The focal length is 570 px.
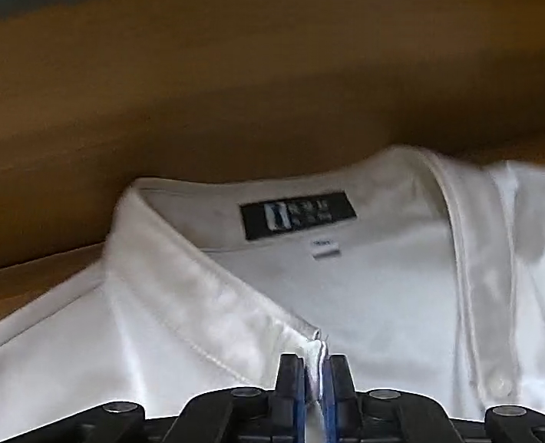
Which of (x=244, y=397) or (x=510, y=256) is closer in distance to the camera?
(x=244, y=397)

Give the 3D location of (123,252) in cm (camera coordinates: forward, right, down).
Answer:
(22.6, -6.1, 1.3)

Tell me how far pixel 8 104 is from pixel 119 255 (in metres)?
0.076

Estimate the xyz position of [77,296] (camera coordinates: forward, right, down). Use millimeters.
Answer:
(228, -82, 31)

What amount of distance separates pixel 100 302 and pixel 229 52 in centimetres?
11.3

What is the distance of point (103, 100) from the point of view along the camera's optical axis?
8.23 inches

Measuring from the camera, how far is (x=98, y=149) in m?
0.228

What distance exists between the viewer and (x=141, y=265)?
0.717ft

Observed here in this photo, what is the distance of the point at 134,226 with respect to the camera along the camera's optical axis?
8.82 inches

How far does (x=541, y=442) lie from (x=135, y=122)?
0.626 feet

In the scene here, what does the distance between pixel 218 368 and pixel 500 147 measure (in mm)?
220

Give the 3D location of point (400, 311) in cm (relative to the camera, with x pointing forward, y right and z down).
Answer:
(24.3, 5.6, 4.0)

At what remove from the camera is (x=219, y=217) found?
0.845 feet

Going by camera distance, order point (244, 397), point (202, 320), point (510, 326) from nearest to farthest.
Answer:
point (244, 397)
point (202, 320)
point (510, 326)

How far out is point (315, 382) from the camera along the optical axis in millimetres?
119

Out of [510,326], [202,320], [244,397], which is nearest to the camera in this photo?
[244,397]

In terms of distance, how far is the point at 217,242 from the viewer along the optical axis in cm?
25.2

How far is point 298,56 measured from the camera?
0.222m

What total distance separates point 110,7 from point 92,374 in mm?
134

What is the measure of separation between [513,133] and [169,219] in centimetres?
20.7

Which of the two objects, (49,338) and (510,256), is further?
(510,256)

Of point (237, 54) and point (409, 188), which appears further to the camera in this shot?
point (409, 188)

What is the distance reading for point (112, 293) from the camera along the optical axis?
227mm
